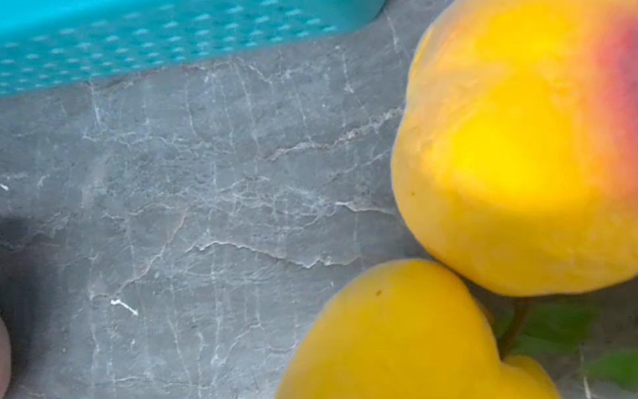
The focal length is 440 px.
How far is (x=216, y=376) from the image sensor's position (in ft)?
0.63

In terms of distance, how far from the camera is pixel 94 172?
226 mm

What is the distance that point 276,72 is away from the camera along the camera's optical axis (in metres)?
0.19

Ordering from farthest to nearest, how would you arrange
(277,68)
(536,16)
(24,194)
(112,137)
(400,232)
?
1. (24,194)
2. (112,137)
3. (277,68)
4. (400,232)
5. (536,16)

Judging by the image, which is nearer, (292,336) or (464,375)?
(464,375)

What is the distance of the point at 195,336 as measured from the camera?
198 mm

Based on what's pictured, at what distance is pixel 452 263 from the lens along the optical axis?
10.4 cm

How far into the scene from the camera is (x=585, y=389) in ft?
0.43

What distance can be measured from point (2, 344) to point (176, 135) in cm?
11.2

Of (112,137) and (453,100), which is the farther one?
(112,137)

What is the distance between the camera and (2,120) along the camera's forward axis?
10.02 inches

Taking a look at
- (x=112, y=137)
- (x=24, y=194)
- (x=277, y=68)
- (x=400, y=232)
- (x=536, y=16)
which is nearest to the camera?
(x=536, y=16)

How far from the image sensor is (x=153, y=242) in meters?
0.21

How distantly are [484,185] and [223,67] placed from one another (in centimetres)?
14.5

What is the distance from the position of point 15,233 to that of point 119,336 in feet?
0.26

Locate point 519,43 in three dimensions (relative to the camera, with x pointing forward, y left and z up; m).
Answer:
(0.079, -0.039, 0.028)

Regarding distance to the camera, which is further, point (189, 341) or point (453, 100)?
point (189, 341)

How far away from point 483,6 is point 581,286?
2.38 inches

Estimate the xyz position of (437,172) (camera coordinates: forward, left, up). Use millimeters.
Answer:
(90, -25, 5)

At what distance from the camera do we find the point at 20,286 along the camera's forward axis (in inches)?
9.59

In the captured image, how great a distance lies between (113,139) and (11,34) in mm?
139

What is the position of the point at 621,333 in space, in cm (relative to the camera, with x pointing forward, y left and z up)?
(12.7, -9.7, -4.0)

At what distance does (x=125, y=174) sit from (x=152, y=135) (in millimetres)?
21
